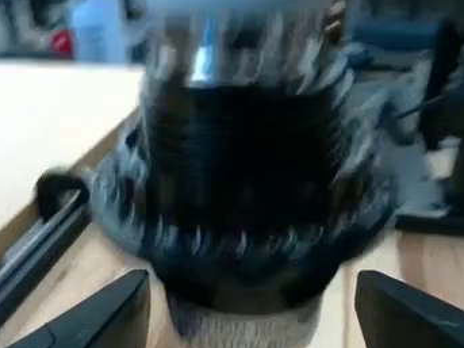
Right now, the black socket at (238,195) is 4 cm from the gripper tips.
